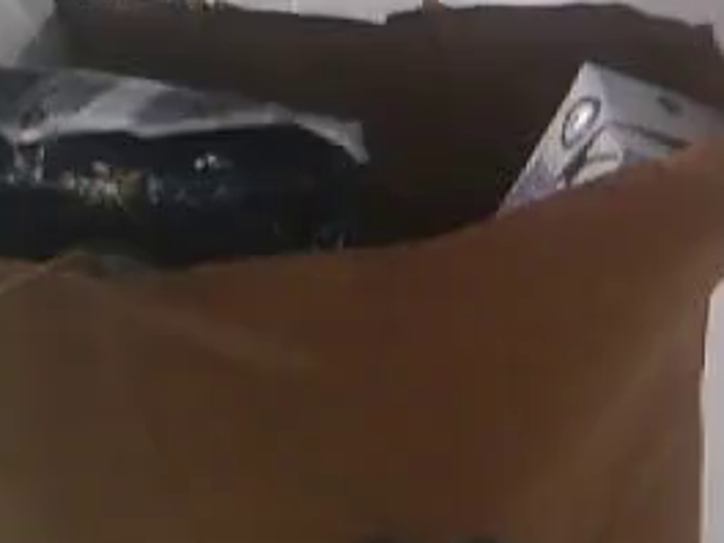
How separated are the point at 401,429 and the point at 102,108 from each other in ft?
0.28

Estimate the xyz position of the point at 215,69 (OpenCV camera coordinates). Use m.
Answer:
(-0.040, -0.056, 0.376)

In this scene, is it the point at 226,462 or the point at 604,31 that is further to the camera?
the point at 604,31

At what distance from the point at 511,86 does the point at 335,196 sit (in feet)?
0.39

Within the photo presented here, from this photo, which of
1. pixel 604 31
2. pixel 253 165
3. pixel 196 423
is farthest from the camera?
pixel 604 31

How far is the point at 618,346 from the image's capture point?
0.29 metres

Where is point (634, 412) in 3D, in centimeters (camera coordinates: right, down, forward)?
(6.7, 3.5, 33.0)

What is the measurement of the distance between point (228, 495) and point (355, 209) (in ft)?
0.23

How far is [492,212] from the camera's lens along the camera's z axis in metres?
0.38

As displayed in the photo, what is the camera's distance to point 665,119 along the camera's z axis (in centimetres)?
31.9

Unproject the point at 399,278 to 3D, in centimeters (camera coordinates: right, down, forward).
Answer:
(0.7, 0.1, 25.3)

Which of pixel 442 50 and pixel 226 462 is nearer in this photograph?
pixel 226 462

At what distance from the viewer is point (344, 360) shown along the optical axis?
25.9cm

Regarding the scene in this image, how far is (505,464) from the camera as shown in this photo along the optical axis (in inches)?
11.23

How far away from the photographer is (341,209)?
0.25 m

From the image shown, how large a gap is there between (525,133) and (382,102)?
3.9 centimetres

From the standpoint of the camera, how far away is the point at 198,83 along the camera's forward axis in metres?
0.38

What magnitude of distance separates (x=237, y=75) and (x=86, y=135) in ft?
0.41

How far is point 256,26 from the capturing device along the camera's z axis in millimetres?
362

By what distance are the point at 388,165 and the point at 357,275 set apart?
13.0 centimetres

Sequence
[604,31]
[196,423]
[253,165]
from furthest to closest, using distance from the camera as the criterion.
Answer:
[604,31]
[196,423]
[253,165]

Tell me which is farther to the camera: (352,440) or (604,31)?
(604,31)

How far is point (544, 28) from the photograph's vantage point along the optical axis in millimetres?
340
